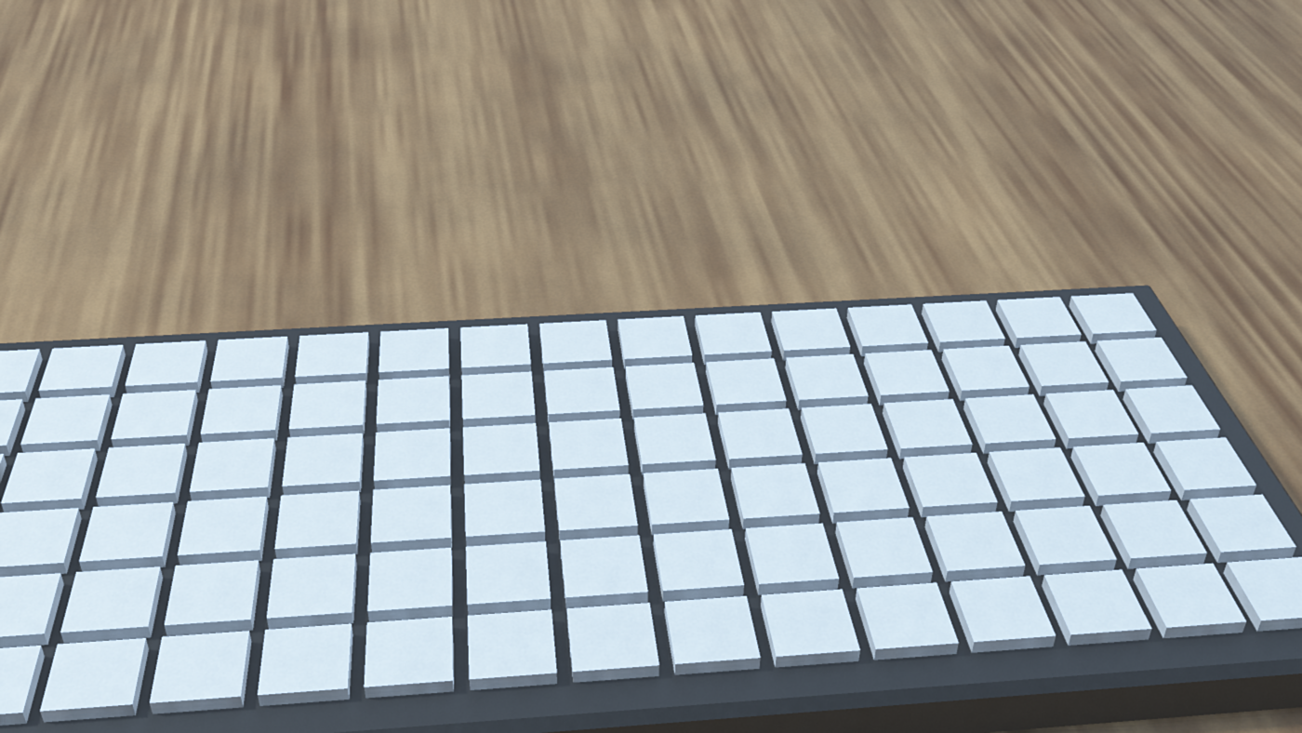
(1) Of the surface at (1200, 186) and the surface at (1110, 21), which has the smaller depth?
Solution: the surface at (1200, 186)
(2) The surface at (1043, 276) and the surface at (1110, 21): distance (centimeters)? Round it. Spell it out.
Solution: eighteen centimetres
(3) What's nearer the camera in this picture, the surface at (498, 325) or the surface at (706, 54)?
Solution: the surface at (498, 325)
(4) Need depth of the surface at (808, 588) from the camera. In centimeters, please. Round it. Spell it out.
Solution: thirty centimetres
(5) What depth does the camera see the surface at (917, 658) at (centimeters)? Round it. Spell it out.
Solution: twenty-nine centimetres
(6) I want to know how far the surface at (1043, 276) is from the camera. In centimeters, please. Round it. Spell it out.
Solution: forty-two centimetres
